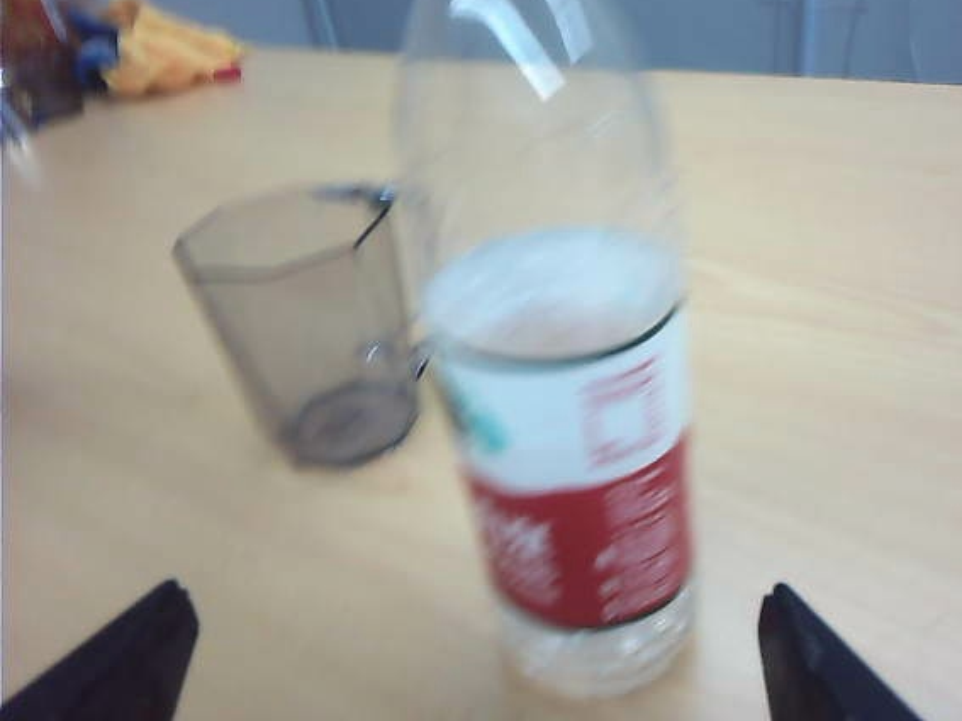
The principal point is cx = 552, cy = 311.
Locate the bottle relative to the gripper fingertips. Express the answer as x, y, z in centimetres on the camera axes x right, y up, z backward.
(0.8, 3.3, -6.7)

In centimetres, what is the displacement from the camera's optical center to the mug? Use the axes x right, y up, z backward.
(-8.7, -0.4, -28.3)

